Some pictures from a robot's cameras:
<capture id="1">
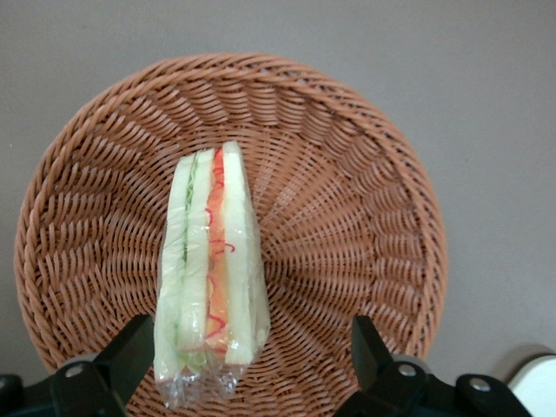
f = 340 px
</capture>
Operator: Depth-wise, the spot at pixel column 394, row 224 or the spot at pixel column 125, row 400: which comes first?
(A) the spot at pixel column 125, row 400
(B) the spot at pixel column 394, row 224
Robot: (A) the spot at pixel column 125, row 400
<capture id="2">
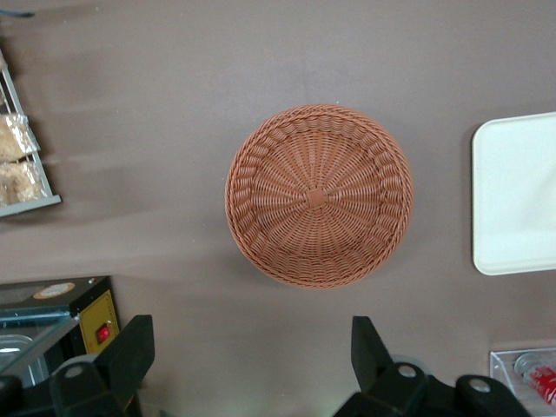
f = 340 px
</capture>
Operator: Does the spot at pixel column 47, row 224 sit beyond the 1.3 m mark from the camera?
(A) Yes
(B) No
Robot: (B) No
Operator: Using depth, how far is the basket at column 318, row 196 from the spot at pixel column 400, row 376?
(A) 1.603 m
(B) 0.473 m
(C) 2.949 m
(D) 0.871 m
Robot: (B) 0.473 m
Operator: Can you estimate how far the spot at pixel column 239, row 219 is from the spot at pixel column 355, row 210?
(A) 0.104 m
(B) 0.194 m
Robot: (B) 0.194 m
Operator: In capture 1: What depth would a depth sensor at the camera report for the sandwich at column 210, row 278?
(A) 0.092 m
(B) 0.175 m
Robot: (B) 0.175 m
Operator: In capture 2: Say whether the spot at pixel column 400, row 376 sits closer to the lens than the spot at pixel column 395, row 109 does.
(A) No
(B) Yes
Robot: (B) Yes
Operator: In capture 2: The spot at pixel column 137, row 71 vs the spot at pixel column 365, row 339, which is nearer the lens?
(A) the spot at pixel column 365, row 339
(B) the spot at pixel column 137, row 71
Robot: (A) the spot at pixel column 365, row 339
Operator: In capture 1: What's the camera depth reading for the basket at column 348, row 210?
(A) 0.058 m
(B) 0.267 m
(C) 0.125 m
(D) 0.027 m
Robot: (B) 0.267 m
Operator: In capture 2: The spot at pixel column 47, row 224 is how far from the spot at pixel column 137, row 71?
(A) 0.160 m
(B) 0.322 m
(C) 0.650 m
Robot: (B) 0.322 m
